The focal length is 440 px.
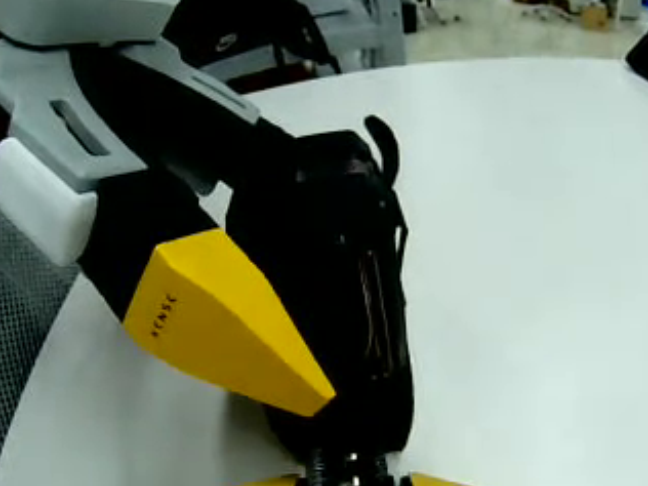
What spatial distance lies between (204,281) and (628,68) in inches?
19.91

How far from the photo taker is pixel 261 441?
0.14 m

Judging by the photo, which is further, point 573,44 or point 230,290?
point 573,44

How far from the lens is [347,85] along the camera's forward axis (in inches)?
17.01

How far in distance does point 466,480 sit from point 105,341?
179mm

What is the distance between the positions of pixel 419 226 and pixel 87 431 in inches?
7.23

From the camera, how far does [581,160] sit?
9.32 inches

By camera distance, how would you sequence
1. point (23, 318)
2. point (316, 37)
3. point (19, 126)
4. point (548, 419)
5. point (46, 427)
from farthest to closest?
point (316, 37) → point (23, 318) → point (46, 427) → point (548, 419) → point (19, 126)

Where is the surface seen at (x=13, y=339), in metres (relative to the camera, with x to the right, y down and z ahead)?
(-0.193, 0.057, 0.213)

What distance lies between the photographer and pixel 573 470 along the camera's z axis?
0.361 feet

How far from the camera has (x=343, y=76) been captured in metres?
0.46

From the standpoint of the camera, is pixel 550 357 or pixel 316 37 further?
pixel 316 37

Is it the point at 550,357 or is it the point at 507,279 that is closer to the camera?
the point at 550,357

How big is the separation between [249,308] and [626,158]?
0.27 metres

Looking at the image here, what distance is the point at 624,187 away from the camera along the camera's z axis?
21.1cm

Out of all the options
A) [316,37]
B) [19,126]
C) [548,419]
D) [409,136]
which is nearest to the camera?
[19,126]

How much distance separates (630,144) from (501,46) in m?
2.76

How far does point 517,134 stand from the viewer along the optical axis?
27.3 cm

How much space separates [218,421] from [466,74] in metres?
0.38

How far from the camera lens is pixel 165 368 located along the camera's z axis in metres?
0.18

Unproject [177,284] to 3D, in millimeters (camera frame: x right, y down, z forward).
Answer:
(-29, 8, 82)

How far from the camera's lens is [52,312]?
24.5 cm

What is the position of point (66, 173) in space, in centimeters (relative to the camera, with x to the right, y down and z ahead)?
(-5.1, -1.4, 7.5)
